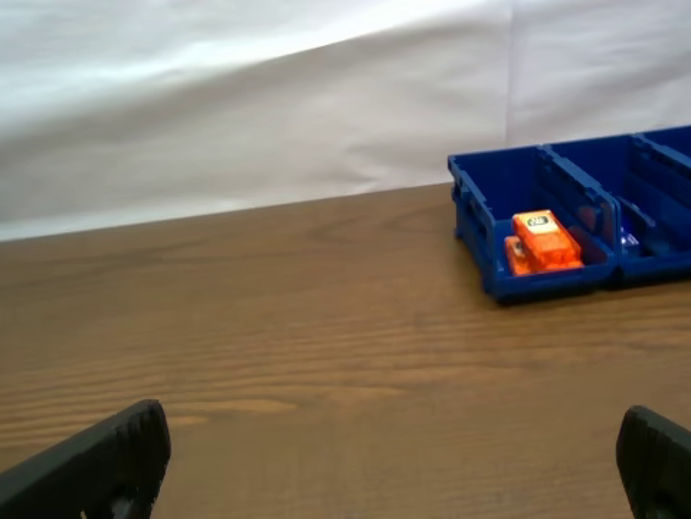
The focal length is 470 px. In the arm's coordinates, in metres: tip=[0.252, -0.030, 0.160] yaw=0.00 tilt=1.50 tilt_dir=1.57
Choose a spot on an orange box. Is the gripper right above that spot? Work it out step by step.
Orange box: pixel (554, 251)
Where the gripper would land: below the image
Gap right in the image ~ 0.114 m
Gap up in the image ~ 0.274 m
Image right, in the arm's axes = (cos(yaw), sin(yaw)) = (cos(0.00), sin(0.00)) = (1.000, 0.000)
Image up, in the arm's axes = (-sin(yaw), cos(yaw)) = (0.000, 1.000)
Move = gap right * image right + gap up * image up = 0.114 * (1.000, 0.000) + 0.274 * (0.000, 1.000) = (0.114, 0.274) m
Target = tip + move = (0.252, -0.030) + (0.114, 0.274) = (0.366, 0.244) m
Length of the move = sqrt(0.114**2 + 0.274**2) = 0.297 m
Lined up (within 0.02 m)? 0.297 >= 0.02, so no
